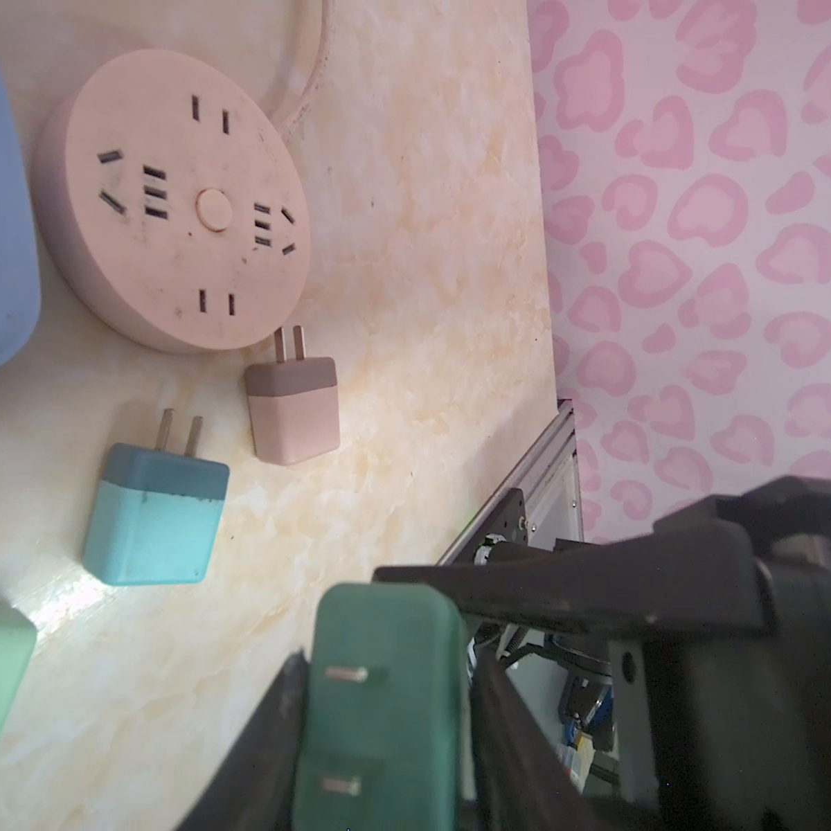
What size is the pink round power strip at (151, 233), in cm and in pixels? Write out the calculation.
True size ≈ 10.2 cm
Opposite edges: (82, 300), (269, 121)
Size in pixels = √((269 − 82)² + (300 − 121)²) = 259 px
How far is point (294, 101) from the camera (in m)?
0.24
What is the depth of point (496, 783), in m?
0.07
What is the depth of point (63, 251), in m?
0.15
